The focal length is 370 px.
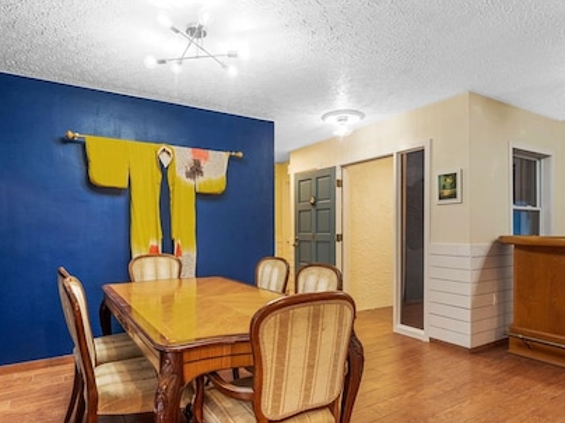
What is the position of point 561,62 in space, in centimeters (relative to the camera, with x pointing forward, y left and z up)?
(293, -215, 114)

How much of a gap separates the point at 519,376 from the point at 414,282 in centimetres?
139

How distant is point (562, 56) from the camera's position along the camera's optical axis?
2833 mm

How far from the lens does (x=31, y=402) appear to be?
8.06 ft

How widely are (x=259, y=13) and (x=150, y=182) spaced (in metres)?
1.94

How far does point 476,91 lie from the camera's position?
3516 millimetres

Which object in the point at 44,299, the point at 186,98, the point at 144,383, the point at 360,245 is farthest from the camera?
the point at 360,245

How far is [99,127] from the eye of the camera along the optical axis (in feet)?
11.4

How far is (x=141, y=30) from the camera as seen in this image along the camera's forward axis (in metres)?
2.44

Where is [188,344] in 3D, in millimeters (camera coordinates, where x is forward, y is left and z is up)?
(1314, 340, -482)

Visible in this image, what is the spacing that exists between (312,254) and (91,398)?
412 centimetres

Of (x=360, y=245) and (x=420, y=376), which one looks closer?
(x=420, y=376)

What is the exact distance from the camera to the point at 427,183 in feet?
12.7

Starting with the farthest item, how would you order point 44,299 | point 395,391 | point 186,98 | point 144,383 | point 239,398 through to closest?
1. point 186,98
2. point 44,299
3. point 395,391
4. point 144,383
5. point 239,398

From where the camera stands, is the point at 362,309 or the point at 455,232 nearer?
the point at 455,232

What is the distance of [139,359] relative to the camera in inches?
77.5

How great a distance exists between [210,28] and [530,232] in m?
4.09

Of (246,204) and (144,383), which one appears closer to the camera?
(144,383)

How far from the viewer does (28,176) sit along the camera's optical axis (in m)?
3.16

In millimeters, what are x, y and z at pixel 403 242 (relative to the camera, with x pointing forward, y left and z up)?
(4237, -1389, -365)

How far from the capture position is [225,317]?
168 centimetres

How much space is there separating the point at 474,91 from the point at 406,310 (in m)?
2.37

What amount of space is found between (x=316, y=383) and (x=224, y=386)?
0.35 metres
